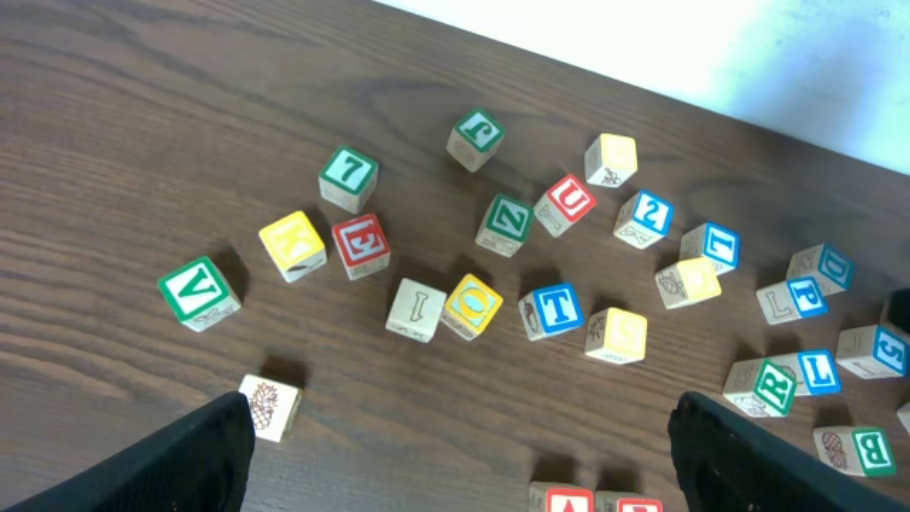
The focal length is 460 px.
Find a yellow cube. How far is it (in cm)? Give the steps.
Location: (472, 305)
Edges: (454, 329), (486, 286)
Size in pixels = sqrt((486 - 454)^2 + (329 - 286)^2) = 54 px
True size ≈ 3.5 cm
Depth = focal length * true size / size in pixels = 460 * 3.5 / 54 = 29.8 cm
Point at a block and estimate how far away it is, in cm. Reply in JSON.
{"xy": [196, 292], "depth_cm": 26.4}
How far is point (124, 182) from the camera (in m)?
0.305
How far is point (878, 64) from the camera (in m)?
0.369
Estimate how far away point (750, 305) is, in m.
0.378
